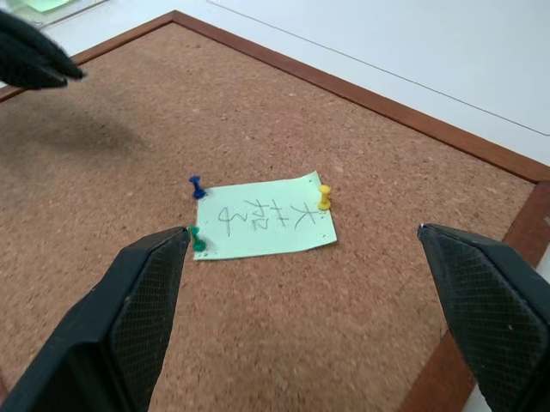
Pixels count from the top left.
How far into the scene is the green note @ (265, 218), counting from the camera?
18.9 centimeters
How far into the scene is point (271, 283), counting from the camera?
16.5 centimeters
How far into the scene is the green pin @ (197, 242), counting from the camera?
18.0 centimeters
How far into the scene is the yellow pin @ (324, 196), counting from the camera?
18.5 centimeters
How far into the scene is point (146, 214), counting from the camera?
19.6 centimeters
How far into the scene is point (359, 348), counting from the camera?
14.5 centimeters
